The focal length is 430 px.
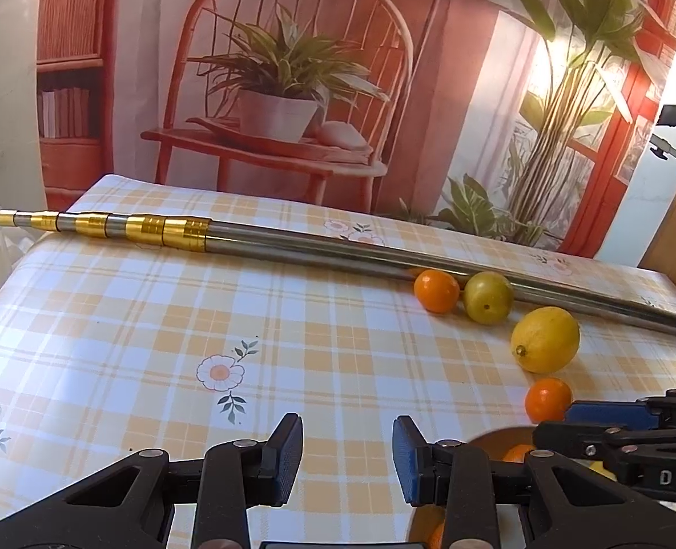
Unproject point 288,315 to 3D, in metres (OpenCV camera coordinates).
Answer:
(-0.038, 0.031, 0.325)

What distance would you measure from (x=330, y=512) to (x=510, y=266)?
0.37m

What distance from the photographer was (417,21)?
61.6 cm

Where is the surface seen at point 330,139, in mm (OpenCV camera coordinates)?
(-14, -245, 747)

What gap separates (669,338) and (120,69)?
972mm

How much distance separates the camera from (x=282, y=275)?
0.36 meters

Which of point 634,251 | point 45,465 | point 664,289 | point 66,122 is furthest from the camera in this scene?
point 634,251

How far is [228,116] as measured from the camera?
0.72 meters

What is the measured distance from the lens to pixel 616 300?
1.364 feet

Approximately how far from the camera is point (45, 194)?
2.608 ft

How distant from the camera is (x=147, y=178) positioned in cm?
78.7

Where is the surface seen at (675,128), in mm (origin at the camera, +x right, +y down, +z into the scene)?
(834, -397, 777)

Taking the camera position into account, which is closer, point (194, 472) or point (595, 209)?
point (194, 472)

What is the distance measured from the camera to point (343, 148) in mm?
757

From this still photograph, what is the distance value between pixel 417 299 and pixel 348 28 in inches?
19.95

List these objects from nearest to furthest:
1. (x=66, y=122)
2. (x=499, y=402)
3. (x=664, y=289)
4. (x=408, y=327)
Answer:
(x=499, y=402), (x=408, y=327), (x=664, y=289), (x=66, y=122)

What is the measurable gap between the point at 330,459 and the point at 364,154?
2.063 ft

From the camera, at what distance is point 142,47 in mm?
638

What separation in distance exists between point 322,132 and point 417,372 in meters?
0.55

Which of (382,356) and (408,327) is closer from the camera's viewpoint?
(382,356)

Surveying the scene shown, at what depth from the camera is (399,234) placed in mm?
483

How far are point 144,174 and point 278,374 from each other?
672 millimetres

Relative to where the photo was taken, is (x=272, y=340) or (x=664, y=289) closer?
(x=272, y=340)
